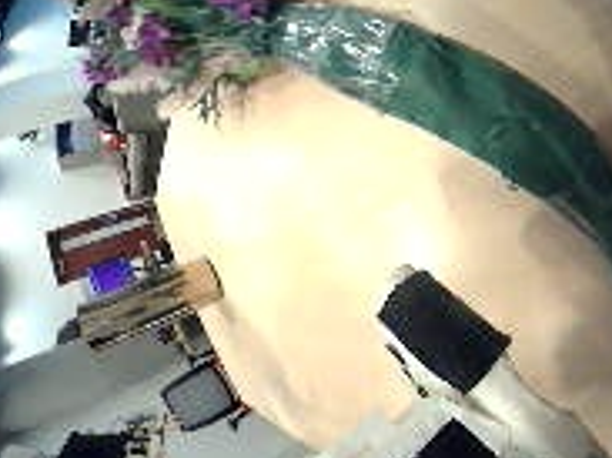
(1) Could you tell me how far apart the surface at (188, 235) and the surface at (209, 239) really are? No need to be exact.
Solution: The distance is about 14 cm.
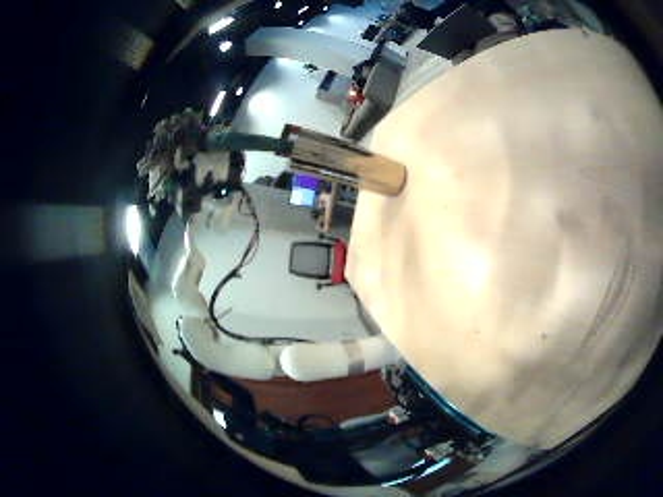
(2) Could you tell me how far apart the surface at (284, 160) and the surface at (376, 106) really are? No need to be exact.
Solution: The distance is about 247 cm.
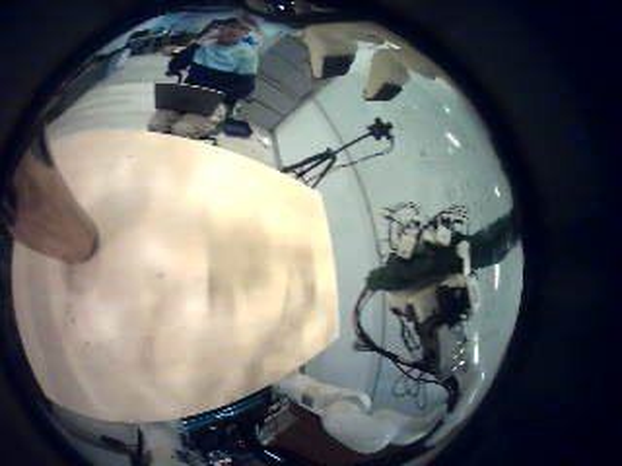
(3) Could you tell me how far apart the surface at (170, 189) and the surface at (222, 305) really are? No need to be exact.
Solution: The distance is about 31 cm.
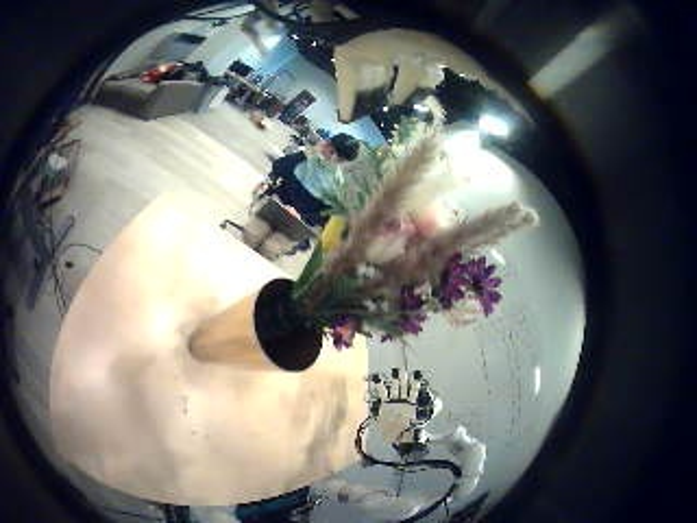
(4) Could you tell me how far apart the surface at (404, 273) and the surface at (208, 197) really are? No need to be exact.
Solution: The distance is about 178 cm.
